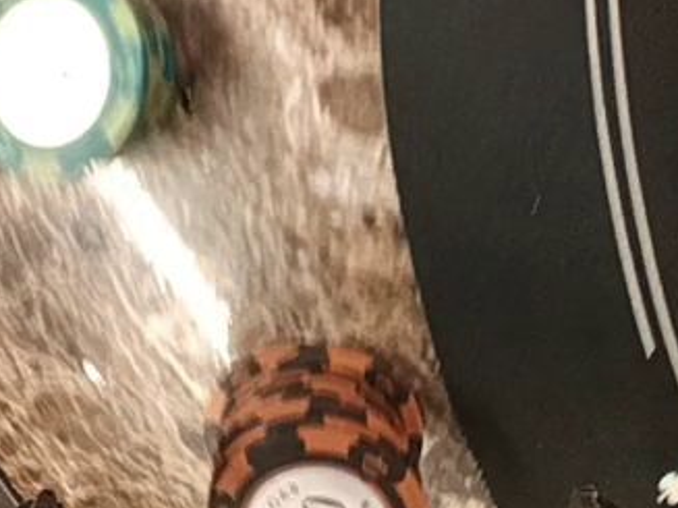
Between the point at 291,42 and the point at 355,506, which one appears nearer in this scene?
the point at 355,506

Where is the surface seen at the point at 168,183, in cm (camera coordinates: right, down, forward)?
(-3.7, -1.5, 15.1)

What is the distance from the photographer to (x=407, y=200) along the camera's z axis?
14.6cm

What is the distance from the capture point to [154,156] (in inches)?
5.94

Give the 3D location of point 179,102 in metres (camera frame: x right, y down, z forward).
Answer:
(-0.035, -0.033, 0.149)

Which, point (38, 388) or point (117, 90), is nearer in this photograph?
point (117, 90)

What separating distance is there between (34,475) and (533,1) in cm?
16.4

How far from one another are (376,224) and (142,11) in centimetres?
6.5

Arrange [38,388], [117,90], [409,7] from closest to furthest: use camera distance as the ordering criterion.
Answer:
1. [117,90]
2. [409,7]
3. [38,388]

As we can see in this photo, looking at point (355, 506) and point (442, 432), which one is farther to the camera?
point (442, 432)

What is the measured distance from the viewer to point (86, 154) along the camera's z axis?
121 mm

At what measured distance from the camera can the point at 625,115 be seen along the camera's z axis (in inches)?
5.49

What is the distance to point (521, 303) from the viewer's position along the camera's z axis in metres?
0.147

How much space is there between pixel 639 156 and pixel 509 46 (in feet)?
0.119

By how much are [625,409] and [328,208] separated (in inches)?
3.16

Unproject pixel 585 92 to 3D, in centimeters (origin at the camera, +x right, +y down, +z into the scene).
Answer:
(5.2, -3.3, 14.0)

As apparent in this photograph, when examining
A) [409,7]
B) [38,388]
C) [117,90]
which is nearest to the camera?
[117,90]

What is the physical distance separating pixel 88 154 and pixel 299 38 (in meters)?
0.052

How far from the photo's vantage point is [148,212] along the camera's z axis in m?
0.153

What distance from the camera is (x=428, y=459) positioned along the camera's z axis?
6.17 inches

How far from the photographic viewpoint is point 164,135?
0.492 ft

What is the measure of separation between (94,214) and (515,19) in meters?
0.101

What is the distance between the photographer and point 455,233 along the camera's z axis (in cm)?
14.6
